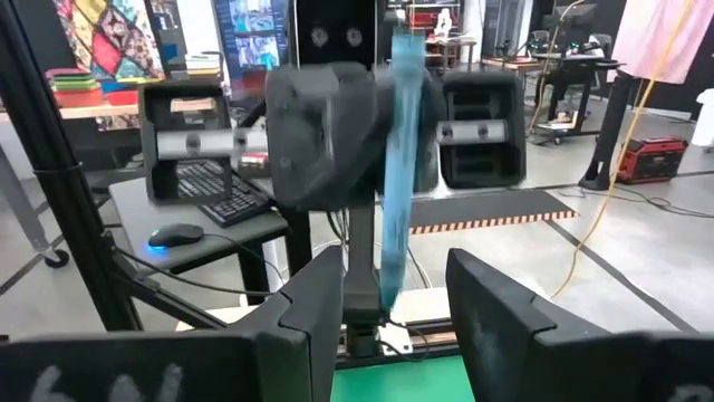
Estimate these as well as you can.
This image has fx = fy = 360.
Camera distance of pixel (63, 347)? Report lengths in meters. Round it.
Pixel (63, 347) sits about 0.03 m away.
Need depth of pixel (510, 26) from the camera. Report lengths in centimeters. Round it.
Roughly 520 cm from the viewpoint.
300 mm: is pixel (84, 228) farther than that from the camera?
yep
